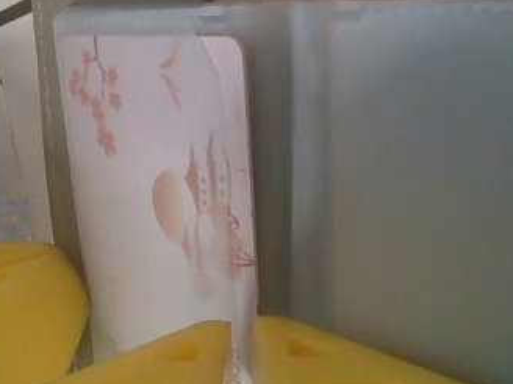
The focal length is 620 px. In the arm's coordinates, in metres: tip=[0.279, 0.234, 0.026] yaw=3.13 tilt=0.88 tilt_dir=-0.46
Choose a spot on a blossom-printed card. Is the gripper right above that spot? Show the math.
Blossom-printed card: at (161, 195)
Where the gripper would land: (303, 324)
Error right in the picture ~ -0.021 m
Error up in the picture ~ 0.020 m
Picture right, in the arm's axes = (cos(yaw), sin(yaw)) = (cos(3.13), sin(3.13)) = (-1.000, 0.012)
Picture up, in the arm's axes = (-sin(yaw), cos(yaw)) = (-0.012, -1.000)
Move = error right * picture right + error up * picture up = -0.021 * (-1.000, 0.012) + 0.020 * (-0.012, -1.000) = (0.021, -0.020) m
Target = tip + move = (0.279, 0.234) + (0.021, -0.020) = (0.300, 0.214) m
Distance to move = sqrt(0.021**2 + (-0.020)**2) = 0.029 m
Lined up (within 0.02 m)? 0.029 >= 0.02, so no
